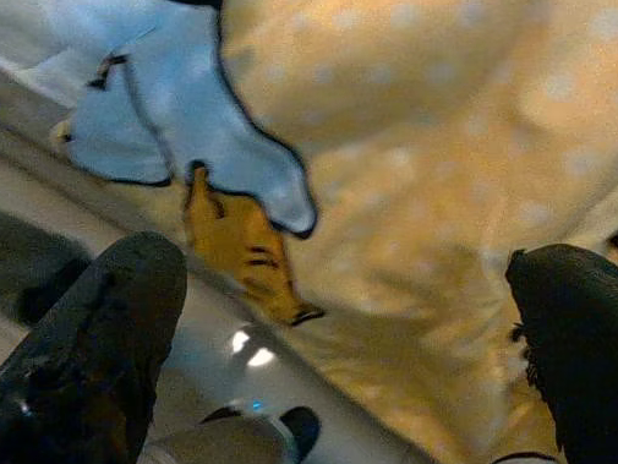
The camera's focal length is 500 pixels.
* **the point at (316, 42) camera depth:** 0.233 m
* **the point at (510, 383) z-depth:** 0.275 m
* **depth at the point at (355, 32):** 0.225 m
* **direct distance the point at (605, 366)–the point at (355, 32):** 0.189 m
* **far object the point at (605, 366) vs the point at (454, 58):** The point at (454, 58)
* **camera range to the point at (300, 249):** 0.316 m
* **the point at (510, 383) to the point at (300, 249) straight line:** 0.143 m
